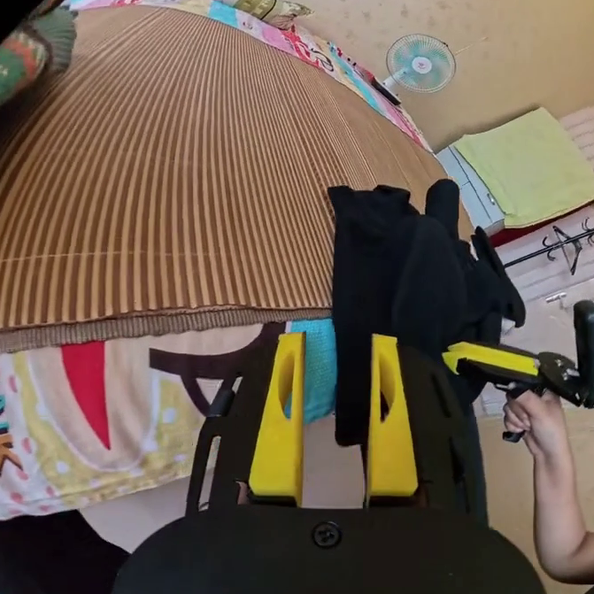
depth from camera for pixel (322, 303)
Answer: 28.4 centimetres or so.
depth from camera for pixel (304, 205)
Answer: 35.4 centimetres or so.
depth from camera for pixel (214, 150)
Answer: 29.1 centimetres or so.
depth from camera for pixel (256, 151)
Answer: 34.5 centimetres or so.
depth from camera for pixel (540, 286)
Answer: 187.1 centimetres or so.
